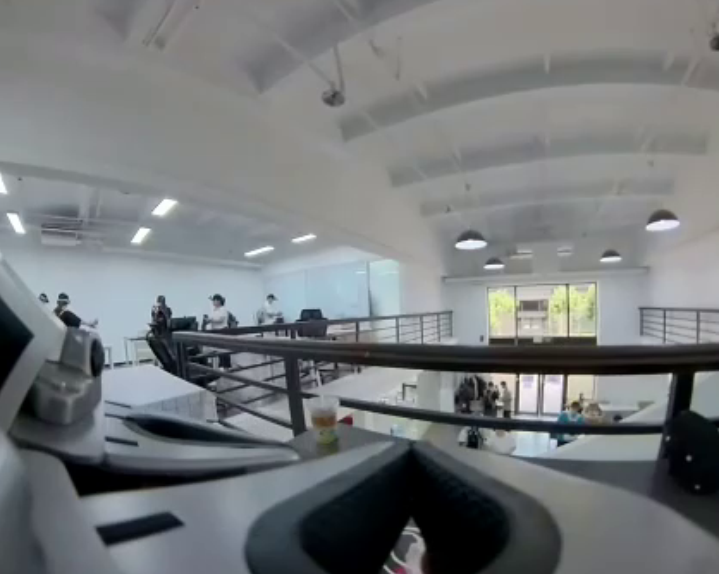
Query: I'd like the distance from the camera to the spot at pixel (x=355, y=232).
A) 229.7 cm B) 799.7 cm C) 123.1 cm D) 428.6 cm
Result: D)
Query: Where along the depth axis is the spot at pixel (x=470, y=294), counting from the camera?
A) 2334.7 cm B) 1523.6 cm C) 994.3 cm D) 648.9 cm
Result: D)
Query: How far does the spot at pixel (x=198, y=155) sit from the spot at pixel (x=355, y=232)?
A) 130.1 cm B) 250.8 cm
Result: B)
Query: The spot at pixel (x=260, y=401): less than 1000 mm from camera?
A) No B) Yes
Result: A)
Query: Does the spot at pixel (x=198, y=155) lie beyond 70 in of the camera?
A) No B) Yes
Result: B)
